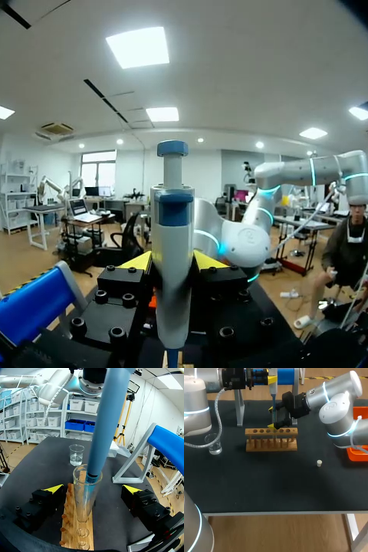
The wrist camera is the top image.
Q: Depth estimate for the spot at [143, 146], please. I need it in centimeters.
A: 521.7 centimeters
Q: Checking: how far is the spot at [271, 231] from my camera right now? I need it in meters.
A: 4.060 meters
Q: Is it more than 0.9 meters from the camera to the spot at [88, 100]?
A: yes
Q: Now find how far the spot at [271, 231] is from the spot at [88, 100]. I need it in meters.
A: 5.319 meters
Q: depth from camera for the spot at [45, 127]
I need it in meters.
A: 2.647 meters
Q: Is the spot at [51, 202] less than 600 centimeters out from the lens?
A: yes
